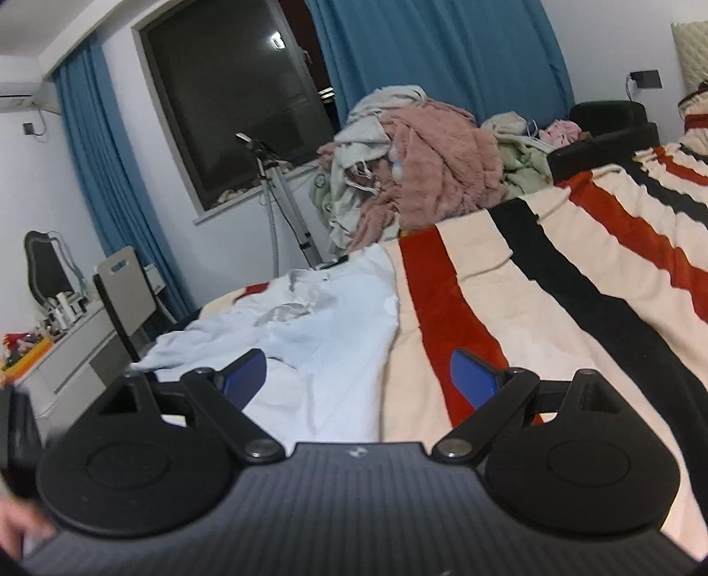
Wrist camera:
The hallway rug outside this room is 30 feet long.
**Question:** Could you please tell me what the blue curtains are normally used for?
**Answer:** Covering a window

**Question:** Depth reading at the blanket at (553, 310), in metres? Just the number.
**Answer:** 0.39

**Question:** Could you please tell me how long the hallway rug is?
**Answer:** 30 feet

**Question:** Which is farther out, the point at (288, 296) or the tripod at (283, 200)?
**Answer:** tripod at (283, 200)

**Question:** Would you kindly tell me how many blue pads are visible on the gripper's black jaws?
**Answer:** Two

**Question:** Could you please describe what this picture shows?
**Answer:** A bedroom with a striped cover on the bed, light clothing laid out on it, a heap of fabrics behind, blue curtains by a dark window, and a black gripper in the foreground.

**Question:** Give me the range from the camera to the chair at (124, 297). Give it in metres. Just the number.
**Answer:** 1.20

